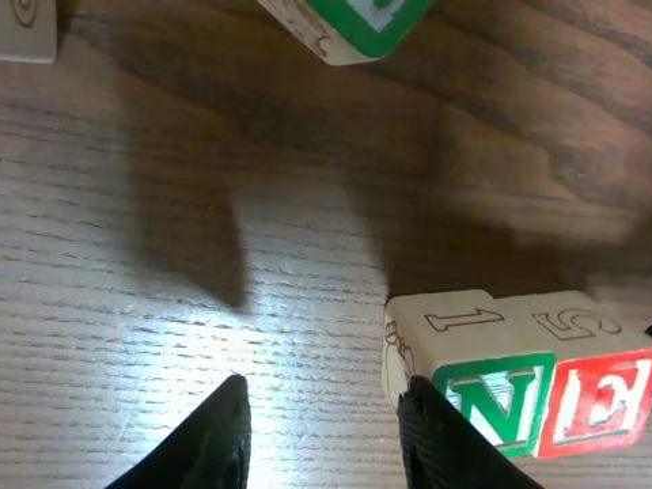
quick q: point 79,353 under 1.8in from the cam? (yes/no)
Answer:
no
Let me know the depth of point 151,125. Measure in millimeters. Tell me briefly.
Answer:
Looking through the camera, point 151,125 is about 91mm away.
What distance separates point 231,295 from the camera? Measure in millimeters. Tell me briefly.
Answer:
Point 231,295 appears at a camera distance of 109mm.
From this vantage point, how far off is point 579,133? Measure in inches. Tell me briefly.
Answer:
Looking through the camera, point 579,133 is about 4.4in away.
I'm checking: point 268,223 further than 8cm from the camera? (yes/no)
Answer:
yes
